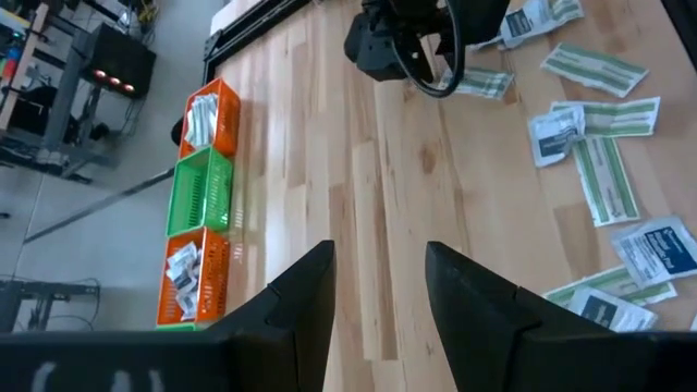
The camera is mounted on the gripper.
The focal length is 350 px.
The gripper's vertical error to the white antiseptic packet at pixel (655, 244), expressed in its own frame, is 8 cm down.
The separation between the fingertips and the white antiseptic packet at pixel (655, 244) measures 29 cm.
